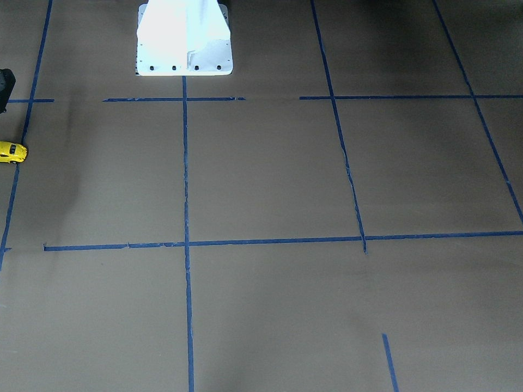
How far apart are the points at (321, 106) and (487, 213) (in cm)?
47.2
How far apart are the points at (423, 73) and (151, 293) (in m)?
0.96
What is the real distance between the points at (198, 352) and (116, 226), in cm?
32.1
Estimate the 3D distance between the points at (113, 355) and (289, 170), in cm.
56.7
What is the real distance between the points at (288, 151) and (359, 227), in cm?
24.9
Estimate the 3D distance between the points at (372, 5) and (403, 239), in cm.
78.0
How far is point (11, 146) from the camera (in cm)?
87.7
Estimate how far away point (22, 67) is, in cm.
101.0
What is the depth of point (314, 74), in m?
1.06
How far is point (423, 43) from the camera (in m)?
1.12
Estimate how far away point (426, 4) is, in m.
1.19
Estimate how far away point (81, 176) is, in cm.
89.0
